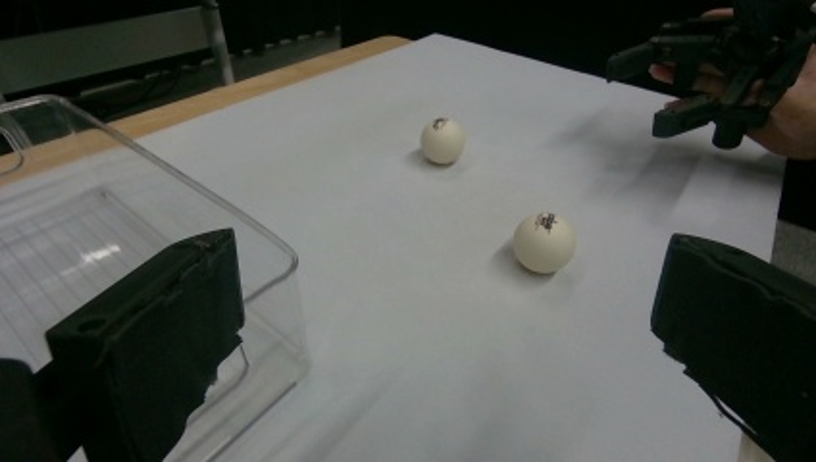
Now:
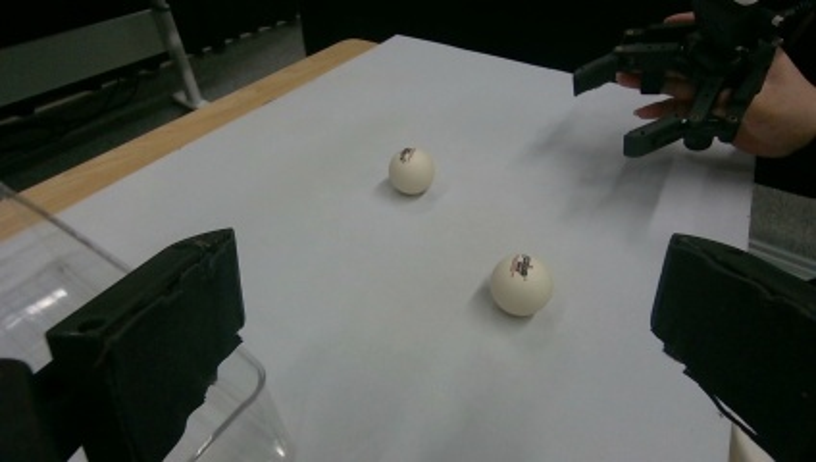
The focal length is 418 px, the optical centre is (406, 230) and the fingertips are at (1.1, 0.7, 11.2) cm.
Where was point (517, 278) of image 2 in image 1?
[541, 231]
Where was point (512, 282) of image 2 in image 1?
[536, 235]
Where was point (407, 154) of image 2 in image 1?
[440, 123]
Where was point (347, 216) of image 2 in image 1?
[376, 177]
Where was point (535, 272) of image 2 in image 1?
[560, 227]
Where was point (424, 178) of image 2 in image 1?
[454, 148]
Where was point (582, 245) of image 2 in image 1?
[605, 221]
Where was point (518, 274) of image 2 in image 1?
[543, 227]
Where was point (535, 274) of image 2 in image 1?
[560, 229]
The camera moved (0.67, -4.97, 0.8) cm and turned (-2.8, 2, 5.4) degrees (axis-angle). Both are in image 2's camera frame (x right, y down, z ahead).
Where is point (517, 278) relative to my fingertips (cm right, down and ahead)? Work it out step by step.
Same point in image 1: (541, 231)
Lens distortion: small
Corrected for the turn = (541, 231) rotated by (2.8, -2, -5.4) degrees = (524, 199)
Parallax in y = 199 - 278 = -79 px
Pixels from centre = 199 - 230 = -31 px
Depth = (focal length * move down - pixels from centre * move ahead) / parallax = (418 * (-4.97) - (-31) * 0.8) / (-79) = (-2077.46 - (-24.8)) / (-79) = -2052.66 / (-79) = 26.0 cm
Right of the camera = (x - centre x) * depth / focal length = (517 - 406) * 26.0 / 418 = 6.9 cm
Down from the camera = (y - centre y) * depth / focal length = (278 - 230) * 26.0 / 418 = 3.0 cm
From the fingertips = (right, down, depth) - fingertips = (6.9, 3.0, 26.0) - (1.1, 0.7, 11.2) = (5.8, 2.3, 14.8) cm
Would the fingertips close on that exact spot? no
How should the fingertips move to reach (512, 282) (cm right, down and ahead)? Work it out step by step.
Same point in image 1: (536, 235)
Lens distortion: small
Corrected for the turn = (536, 235) rotated by (2.8, -2, -5.4) degrees = (519, 203)
Parallax in y = 203 - 282 = -79 px
Pixels from centre = 203 - 230 = -27 px
Depth = (focal length * move down - pixels from centre * move ahead) / parallax = (418 * (-4.97) - (-27) * 0.8) / (-79) = (-2077.46 - (-21.6)) / (-79) = -2055.86 / (-79) = 26.0 cm
Right of the camera = (x - centre x) * depth / focal length = (512 - 406) * 26.0 / 418 = 6.6 cm
Down from the camera = (y - centre y) * depth / focal length = (282 - 230) * 26.0 / 418 = 3.2 cm
From the fingertips = (right, down, depth) - fingertips = (6.6, 3.2, 26.0) - (1.1, 0.7, 11.2) = (5.5, 2.5, 14.8) cm
Would the fingertips close on that exact spot? no
